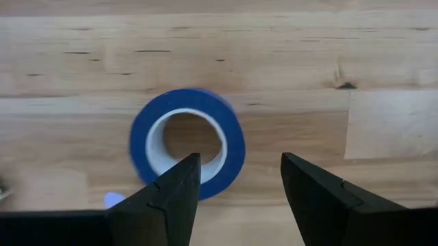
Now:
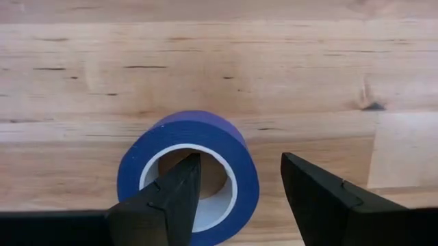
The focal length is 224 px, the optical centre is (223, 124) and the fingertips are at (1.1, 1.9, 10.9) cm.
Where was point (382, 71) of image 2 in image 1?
[352, 54]
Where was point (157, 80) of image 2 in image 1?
[163, 62]
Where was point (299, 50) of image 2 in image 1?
[280, 37]
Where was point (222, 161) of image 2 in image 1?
[214, 125]
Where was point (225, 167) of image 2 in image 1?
[217, 129]
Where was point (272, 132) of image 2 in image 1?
[258, 107]
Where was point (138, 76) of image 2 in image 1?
[148, 59]
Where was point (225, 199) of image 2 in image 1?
[216, 162]
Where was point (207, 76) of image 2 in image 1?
[203, 59]
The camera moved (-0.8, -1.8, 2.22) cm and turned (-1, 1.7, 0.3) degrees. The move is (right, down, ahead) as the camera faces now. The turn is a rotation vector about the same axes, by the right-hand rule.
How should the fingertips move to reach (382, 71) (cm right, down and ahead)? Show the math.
Match in image 1: (352, 54)
Lens distortion: small
Corrected for the turn = (352, 54) rotated by (1, -1.7, -0.3) degrees = (344, 50)
Shift in x = 344 − 382 = -38 px
Pixels from centre = 344 − 223 = 121 px
Depth = (focal length × move right − pixels from centre × move ahead) / shift = (224 × (-0.8) − 121 × 2.22) / (-38) = (-179.2 − 268.62) / (-38) = -447.82 / (-38) = 11.8 cm
Right of the camera = (x − centre x) × depth / focal length = (382 − 223) × 11.8 / 224 = 8.4 cm
Down from the camera = (y − centre y) × depth / focal length = (71 − 124) × 11.8 / 224 = -2.8 cm
From the fingertips = (right, down, depth) − fingertips = (8.4, -2.8, 11.8) − (1.1, 1.9, 10.9) = (7.3, -4.7, 0.9) cm
Would closing now pinch that exact spot? no
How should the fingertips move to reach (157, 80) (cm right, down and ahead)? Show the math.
Match in image 1: (163, 62)
Lens distortion: small
Corrected for the turn = (163, 62) rotated by (1, -1.7, -0.3) degrees = (155, 58)
Shift in y = 58 − 80 = -22 px
Pixels from centre = 58 − 124 = -66 px
Depth = (focal length × move down − pixels from centre × move ahead) / shift = (224 × (-1.8) − (-66) × 2.22) / (-22) = (-403.2 − (-146.52)) / (-22) = -256.68 / (-22) = 11.7 cm
Right of the camera = (x − centre x) × depth / focal length = (157 − 223) × 11.7 / 224 = -3.4 cm
Down from the camera = (y − centre y) × depth / focal length = (80 − 124) × 11.7 / 224 = -2.3 cm
From the fingertips = (right, down, depth) − fingertips = (-3.4, -2.3, 11.7) − (1.1, 1.9, 10.9) = (-4.5, -4.2, 0.8) cm
Would closing now pinch that exact spot? no
